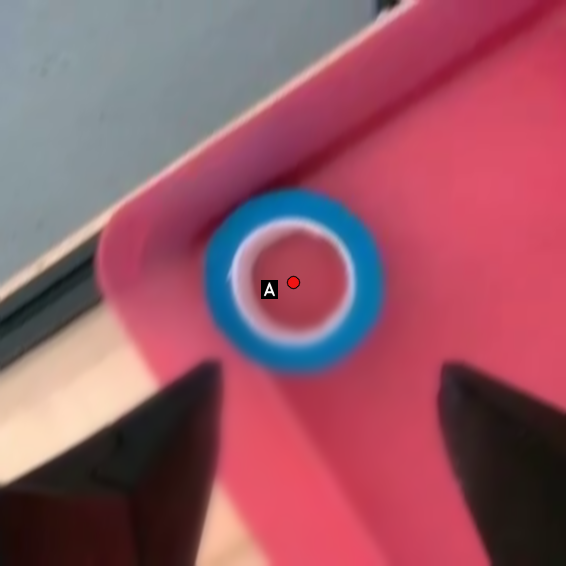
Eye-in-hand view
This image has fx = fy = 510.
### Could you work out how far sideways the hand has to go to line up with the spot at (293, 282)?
To line the gripper up with the spot at (293, 282), it needs to move 0.5 cm left.

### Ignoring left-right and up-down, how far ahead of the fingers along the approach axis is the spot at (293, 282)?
The spot at (293, 282) lies ahead of the gripper tips, along the gripper axis, by 8.1 cm.

